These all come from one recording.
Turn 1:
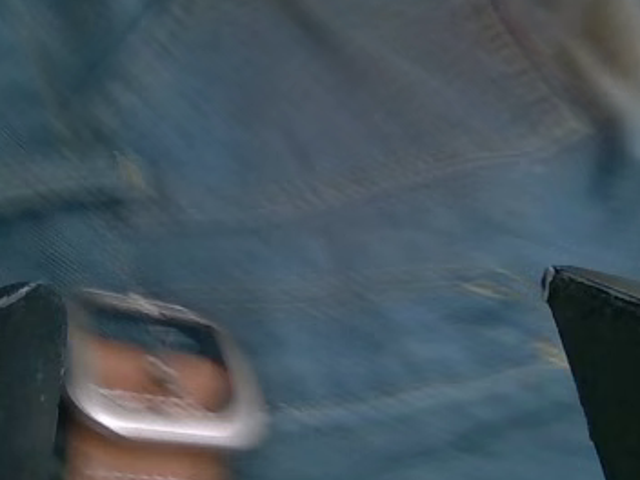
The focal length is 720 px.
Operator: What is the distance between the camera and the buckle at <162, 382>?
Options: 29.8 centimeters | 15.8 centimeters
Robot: 15.8 centimeters
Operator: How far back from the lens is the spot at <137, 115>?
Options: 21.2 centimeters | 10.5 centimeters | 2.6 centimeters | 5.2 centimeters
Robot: 21.2 centimeters
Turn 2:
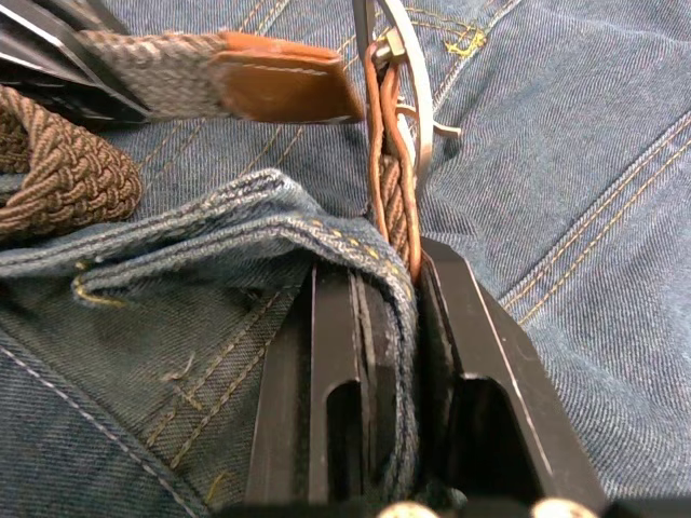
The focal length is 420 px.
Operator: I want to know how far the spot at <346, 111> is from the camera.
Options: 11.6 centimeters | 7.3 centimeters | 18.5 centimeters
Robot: 11.6 centimeters
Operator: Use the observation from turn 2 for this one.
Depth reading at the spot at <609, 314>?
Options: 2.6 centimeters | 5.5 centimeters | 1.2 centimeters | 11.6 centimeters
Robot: 11.6 centimeters
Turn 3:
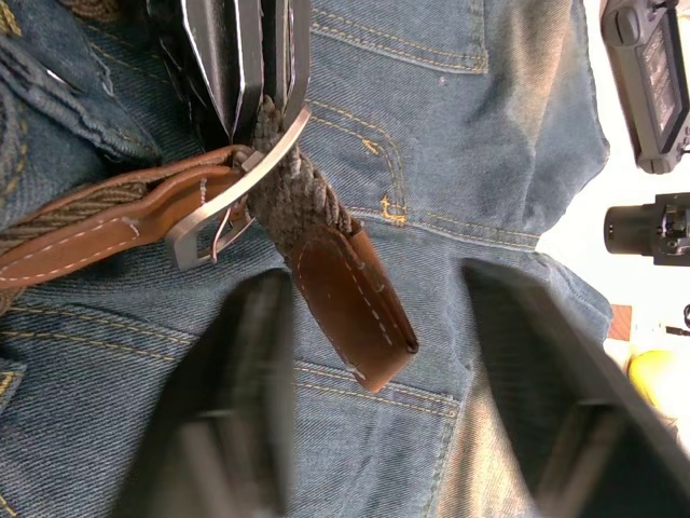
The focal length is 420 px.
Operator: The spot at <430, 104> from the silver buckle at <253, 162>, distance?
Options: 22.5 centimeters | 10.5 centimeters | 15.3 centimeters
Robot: 15.3 centimeters
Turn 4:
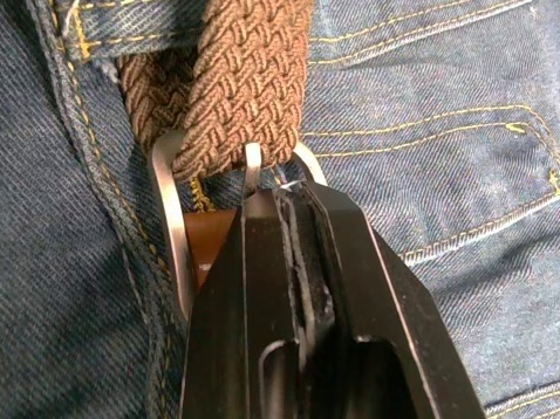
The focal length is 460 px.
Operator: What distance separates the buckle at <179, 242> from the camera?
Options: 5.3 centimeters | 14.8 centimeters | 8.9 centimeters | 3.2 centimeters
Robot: 8.9 centimeters
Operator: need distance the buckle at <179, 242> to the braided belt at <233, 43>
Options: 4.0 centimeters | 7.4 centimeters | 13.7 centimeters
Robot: 4.0 centimeters
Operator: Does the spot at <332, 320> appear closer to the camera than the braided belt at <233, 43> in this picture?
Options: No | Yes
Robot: Yes
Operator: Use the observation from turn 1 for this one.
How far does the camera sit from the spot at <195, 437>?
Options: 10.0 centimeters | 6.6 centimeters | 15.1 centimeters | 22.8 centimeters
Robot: 15.1 centimeters
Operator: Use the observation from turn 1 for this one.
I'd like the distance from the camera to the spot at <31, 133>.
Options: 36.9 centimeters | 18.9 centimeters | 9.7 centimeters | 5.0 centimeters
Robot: 18.9 centimeters
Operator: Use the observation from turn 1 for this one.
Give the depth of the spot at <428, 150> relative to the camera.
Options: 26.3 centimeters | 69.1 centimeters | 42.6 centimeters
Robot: 26.3 centimeters
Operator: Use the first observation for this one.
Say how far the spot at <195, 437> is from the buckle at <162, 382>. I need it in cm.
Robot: 1.5 centimeters
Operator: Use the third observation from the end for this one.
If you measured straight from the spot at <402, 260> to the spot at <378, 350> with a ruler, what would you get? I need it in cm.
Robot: 1.7 centimeters
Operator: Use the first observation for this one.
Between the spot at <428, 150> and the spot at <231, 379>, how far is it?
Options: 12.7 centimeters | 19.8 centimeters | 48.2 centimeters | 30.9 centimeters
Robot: 12.7 centimeters
